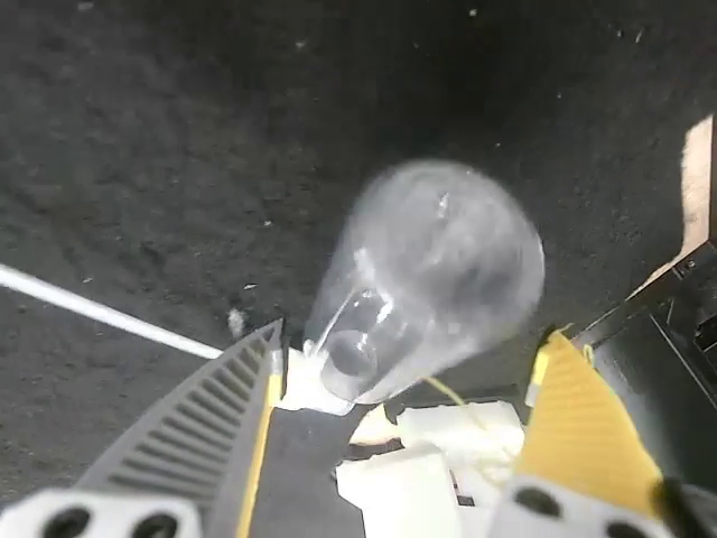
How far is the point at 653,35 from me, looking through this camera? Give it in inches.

5.4 inches

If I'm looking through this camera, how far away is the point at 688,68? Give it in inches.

5.7 inches

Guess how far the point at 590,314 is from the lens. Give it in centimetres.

21.1 centimetres

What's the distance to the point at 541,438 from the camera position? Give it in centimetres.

9.3 centimetres

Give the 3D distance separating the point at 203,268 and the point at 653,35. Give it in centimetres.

15.2 centimetres

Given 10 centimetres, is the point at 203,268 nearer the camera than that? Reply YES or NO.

NO

